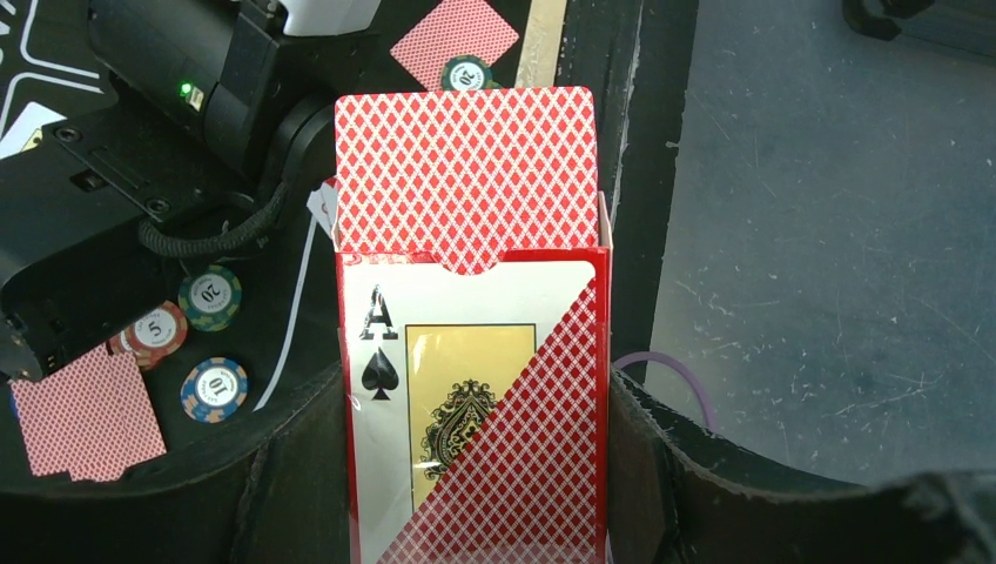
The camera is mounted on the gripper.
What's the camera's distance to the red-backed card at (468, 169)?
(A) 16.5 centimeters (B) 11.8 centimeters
(B)
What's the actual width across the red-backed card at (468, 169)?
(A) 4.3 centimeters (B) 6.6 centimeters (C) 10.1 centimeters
(A)
